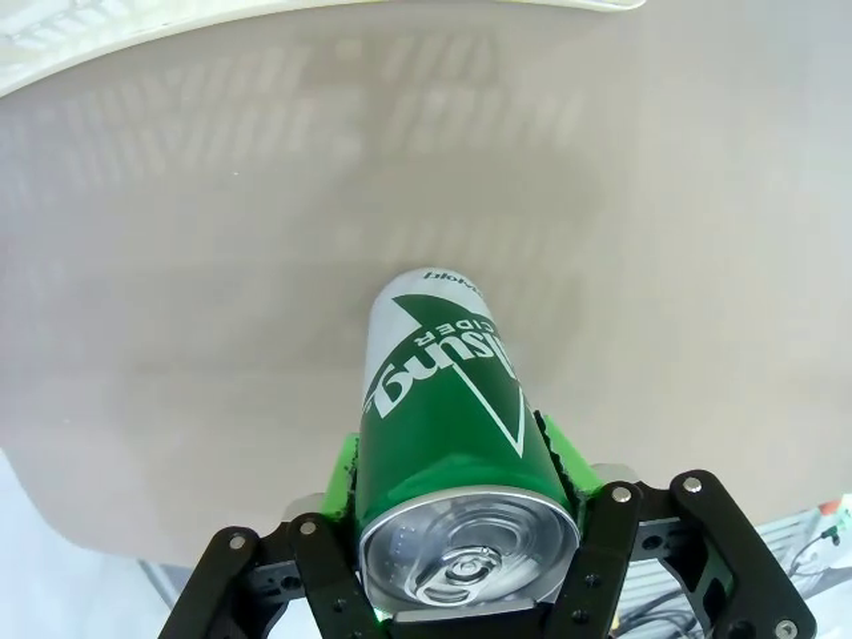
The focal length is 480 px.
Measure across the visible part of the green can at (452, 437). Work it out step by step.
True span ≈ 4.6 cm
Endpoints: (360, 445), (538, 430)
Span in the image = √((538 − 360)² + (445 − 430)²) = 179 px
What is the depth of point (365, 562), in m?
0.098
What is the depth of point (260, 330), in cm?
22.0
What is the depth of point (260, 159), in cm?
18.6
